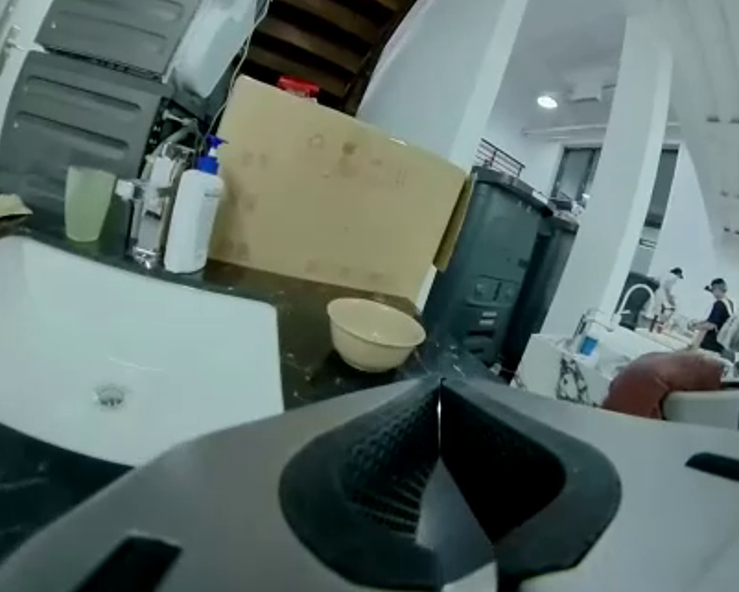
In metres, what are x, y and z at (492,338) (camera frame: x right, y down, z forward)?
(0.590, 0.223, 1.278)

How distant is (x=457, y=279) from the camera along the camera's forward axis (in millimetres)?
1076

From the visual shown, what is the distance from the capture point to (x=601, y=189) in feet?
3.202

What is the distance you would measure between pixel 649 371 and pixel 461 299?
0.965m

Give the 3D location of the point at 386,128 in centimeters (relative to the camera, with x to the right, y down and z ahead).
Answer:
(5.9, -90.8, 135.5)

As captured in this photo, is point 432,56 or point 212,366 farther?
point 432,56

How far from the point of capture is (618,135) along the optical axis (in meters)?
0.876

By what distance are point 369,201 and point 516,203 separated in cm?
82.8

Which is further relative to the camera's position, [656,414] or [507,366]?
[507,366]

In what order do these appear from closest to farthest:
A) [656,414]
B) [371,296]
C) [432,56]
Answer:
[656,414] < [371,296] < [432,56]

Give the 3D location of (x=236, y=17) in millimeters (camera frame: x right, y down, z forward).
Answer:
(-464, -803, 589)

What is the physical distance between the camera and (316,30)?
4.818 feet

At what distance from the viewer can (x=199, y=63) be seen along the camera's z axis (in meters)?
0.570

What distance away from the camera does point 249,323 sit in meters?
0.360

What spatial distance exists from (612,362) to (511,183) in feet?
2.774

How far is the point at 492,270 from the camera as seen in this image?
1.121 m

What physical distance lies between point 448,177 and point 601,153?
3.693 ft

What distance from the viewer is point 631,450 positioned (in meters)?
0.041

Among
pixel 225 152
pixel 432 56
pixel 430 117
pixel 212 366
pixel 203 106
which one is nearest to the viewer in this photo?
pixel 212 366

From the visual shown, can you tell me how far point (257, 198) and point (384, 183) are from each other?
24.8 centimetres

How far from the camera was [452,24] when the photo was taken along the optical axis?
888 millimetres

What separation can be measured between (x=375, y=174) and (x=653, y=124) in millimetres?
1416

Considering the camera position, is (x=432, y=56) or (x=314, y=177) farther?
(x=432, y=56)
